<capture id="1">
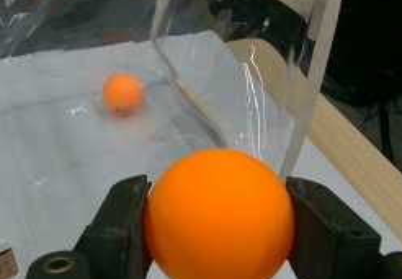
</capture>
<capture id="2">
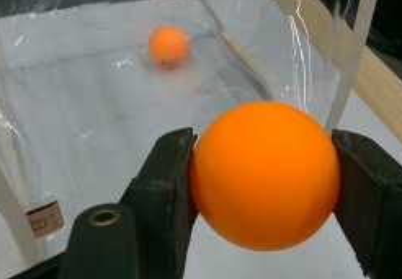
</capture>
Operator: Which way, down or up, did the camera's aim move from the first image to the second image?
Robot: down
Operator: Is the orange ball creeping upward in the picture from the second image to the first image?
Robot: no
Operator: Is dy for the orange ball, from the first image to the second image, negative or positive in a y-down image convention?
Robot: negative
